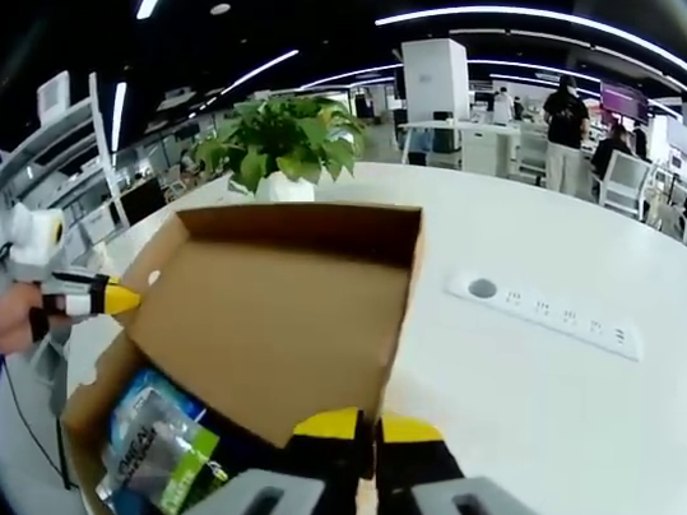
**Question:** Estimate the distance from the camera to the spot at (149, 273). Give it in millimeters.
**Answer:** Roughly 251 millimetres.

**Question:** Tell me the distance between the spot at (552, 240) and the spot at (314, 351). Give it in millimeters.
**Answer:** Roughly 489 millimetres in a straight line.

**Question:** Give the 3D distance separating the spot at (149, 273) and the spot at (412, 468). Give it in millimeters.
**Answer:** roughly 314 millimetres

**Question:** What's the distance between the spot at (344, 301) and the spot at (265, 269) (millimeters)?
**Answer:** Around 80 millimetres, point to point.

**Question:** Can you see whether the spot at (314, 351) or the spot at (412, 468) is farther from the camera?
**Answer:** The spot at (314, 351) is further away.

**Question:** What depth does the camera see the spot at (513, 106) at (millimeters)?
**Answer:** Depth: 4194 millimetres.

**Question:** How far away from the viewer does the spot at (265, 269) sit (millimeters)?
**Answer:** That's 215 millimetres.

